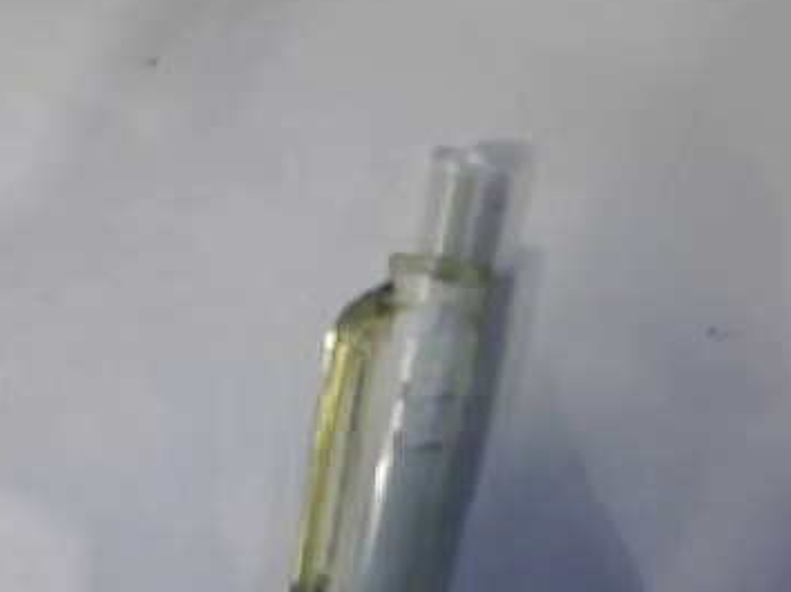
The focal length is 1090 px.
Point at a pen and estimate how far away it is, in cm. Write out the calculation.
Pixel: (405, 345)
Edge pixels: (295, 565), (437, 586)
Size in the image = √((437 − 295)² + (586 − 565)²) = 144 px
Physical size ≈ 1.6 cm
Distance = focal length × physical size / size in the image = 1090 × 1.6 / 144 = 12.1 cm
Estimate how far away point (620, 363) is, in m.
0.115
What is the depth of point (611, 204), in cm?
11.3
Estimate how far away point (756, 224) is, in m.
0.111
